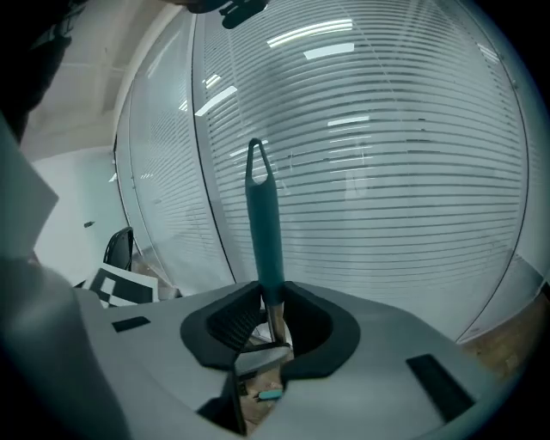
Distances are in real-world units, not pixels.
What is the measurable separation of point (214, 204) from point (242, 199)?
4.54 inches

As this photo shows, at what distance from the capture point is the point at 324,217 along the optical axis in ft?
0.977

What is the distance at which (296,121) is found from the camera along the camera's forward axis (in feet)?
0.821

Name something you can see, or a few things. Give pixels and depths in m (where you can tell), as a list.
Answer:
- teal-handled metal broom (264, 225): 0.095 m
- glass wall (387, 171)

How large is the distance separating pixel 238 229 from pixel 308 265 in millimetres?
249

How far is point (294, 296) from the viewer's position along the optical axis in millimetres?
86

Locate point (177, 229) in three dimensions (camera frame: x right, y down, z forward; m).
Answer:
(-0.525, 0.064, 0.613)

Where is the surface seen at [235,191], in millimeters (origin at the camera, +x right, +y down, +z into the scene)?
(-118, -82, 383)

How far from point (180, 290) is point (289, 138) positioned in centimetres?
152.3

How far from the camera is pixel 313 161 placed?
269 mm

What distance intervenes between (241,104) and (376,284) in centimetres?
61.1

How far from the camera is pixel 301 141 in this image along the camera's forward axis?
26.3 cm

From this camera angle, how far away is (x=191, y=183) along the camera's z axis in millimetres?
443

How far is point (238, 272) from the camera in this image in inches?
19.33

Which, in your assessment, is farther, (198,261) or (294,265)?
(198,261)

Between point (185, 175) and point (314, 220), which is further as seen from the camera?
point (185, 175)

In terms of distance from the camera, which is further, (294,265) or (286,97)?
(294,265)

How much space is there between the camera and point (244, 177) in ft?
1.171
